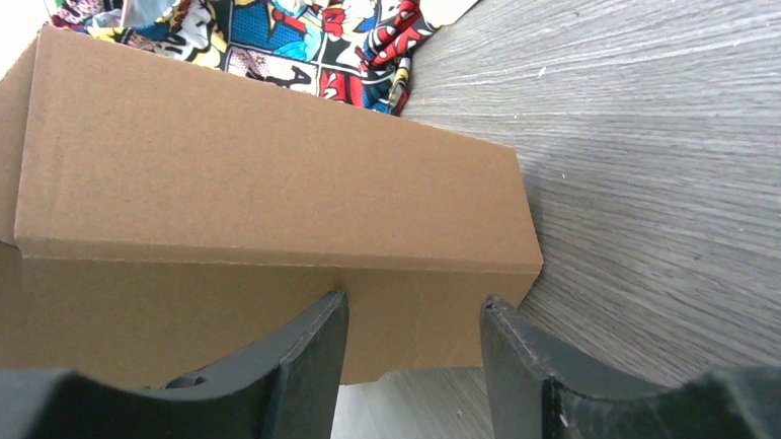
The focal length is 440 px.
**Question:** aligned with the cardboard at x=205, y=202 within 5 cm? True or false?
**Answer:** false

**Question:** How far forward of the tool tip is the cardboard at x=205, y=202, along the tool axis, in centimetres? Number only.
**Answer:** 1.0

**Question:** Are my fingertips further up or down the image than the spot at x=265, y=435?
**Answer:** up

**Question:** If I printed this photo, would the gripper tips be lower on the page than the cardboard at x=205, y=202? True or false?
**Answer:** true

